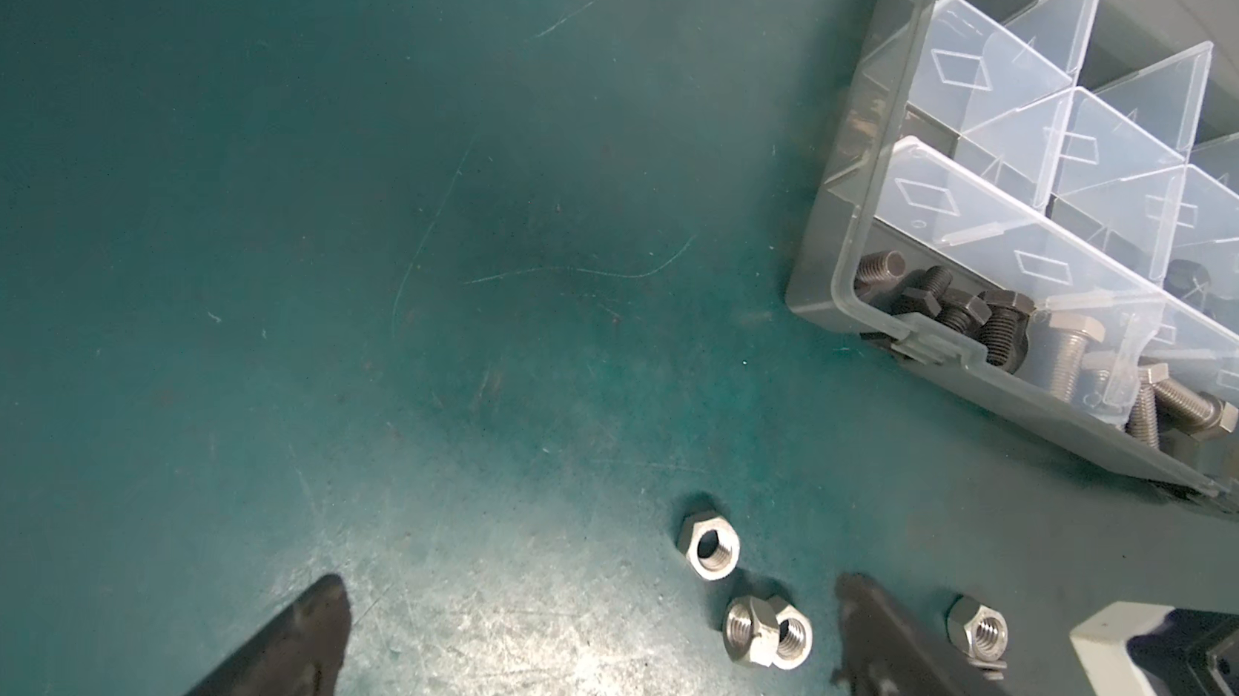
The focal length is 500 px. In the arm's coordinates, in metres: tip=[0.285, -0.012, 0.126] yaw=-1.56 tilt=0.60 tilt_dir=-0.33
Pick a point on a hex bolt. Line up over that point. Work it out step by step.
Hex bolt: pixel (1012, 306)
Spot straight below the gripper: (522, 484)
Error right in the image ~ 0.238 m
Error up in the image ~ 0.073 m
Image right, in the arm's axes = (cos(yaw), sin(yaw)) = (cos(-1.56), sin(-1.56)) = (0.011, -1.000)
Image up, in the arm's axes = (-sin(yaw), cos(yaw)) = (1.000, 0.011)
Move = error right * image right + error up * image up = 0.238 * (0.011, -1.000) + 0.073 * (1.000, 0.011) = (0.076, -0.237) m
New position = tip + move = (0.285, -0.012) + (0.076, -0.237) = (0.361, -0.249) m
Distance to move = sqrt(0.076**2 + (-0.237)**2) = 0.249 m
Lined up already (within 0.02 m)? 0.249 >= 0.02, so no
